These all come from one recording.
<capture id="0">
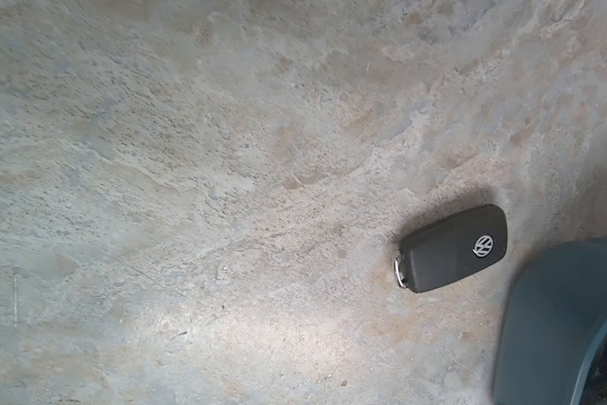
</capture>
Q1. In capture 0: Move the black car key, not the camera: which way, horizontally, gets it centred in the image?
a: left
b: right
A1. a

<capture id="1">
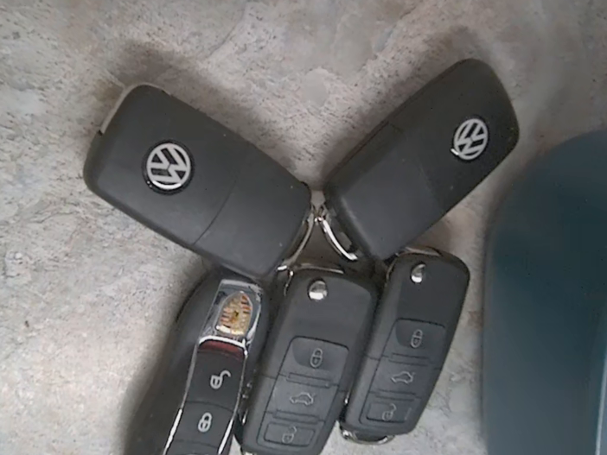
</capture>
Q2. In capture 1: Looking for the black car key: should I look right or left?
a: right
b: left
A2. b

